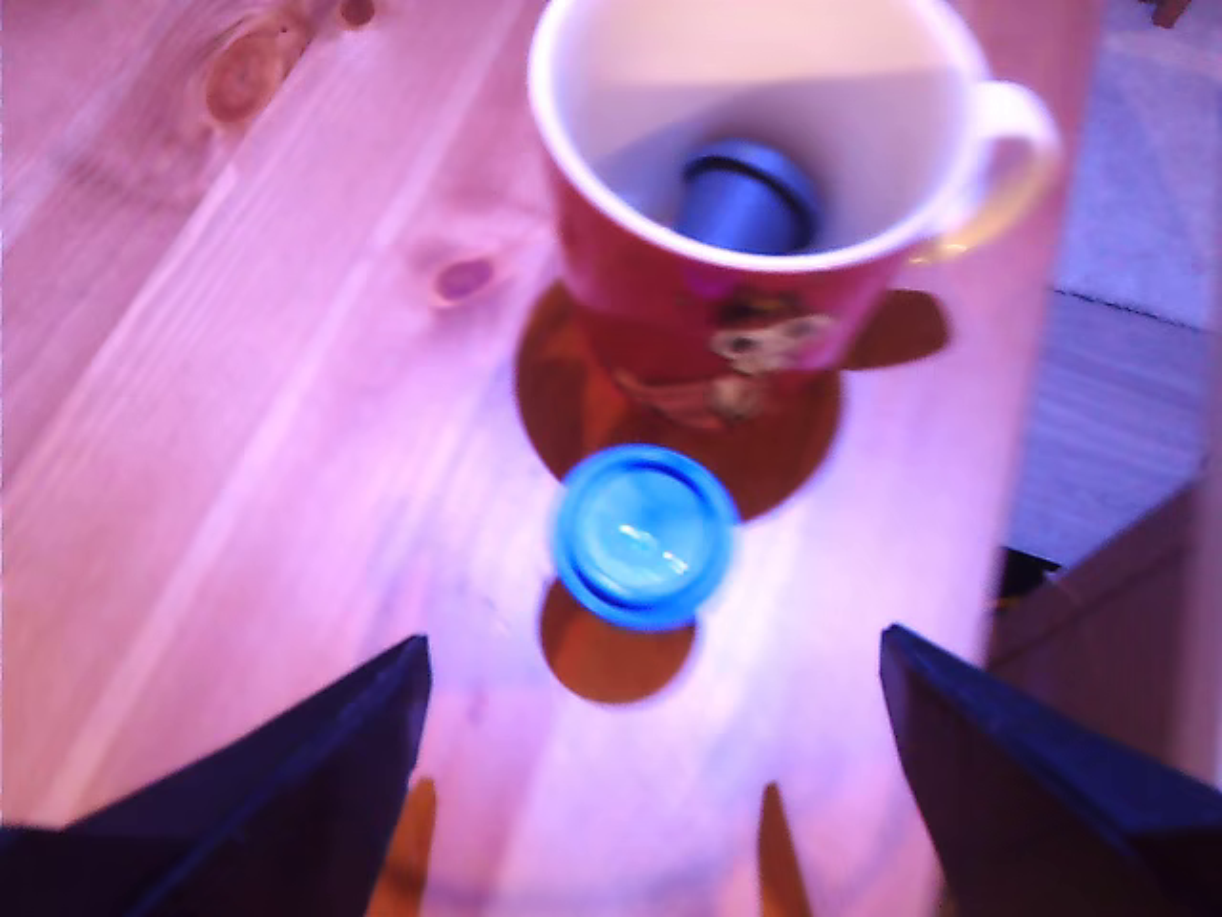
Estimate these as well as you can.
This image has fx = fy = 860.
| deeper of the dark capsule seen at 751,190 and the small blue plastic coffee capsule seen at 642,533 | the dark capsule |
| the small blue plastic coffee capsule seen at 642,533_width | 0.032 meters |
